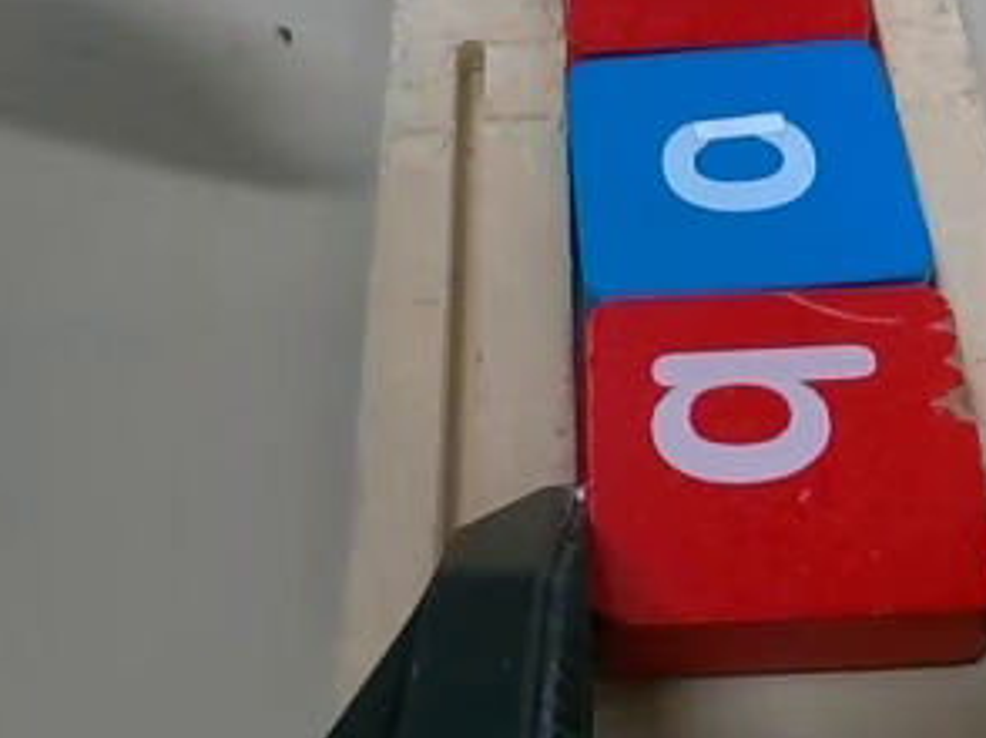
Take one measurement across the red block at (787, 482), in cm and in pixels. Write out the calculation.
Actual size ≈ 2.9 cm
Endpoints: (592, 493), (984, 472)
Size in pixels = √((984 - 592)² + (493 - 472)²) = 393 px
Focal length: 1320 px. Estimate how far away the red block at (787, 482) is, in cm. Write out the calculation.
Depth = focal length × actual size / size in pixels = 1320 × 2.9 / 393 = 9.7 cm
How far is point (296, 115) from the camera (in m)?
0.143
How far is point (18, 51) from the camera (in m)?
0.149
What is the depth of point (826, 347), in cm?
10.7
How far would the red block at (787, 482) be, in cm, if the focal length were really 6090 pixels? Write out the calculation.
Depth = focal length × actual size / size in pixels = 6090 × 2.9 / 393 = 44.9 cm
